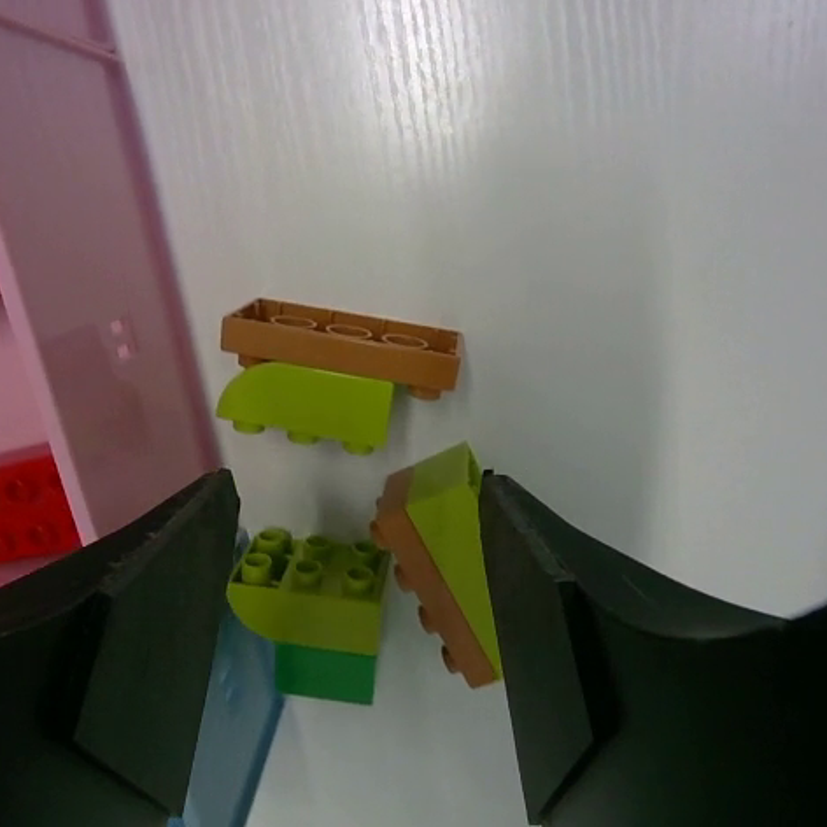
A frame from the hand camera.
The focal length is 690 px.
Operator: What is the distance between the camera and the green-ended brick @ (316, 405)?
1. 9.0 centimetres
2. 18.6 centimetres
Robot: 2.
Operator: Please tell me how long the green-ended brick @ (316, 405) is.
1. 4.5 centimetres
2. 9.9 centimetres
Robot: 1.
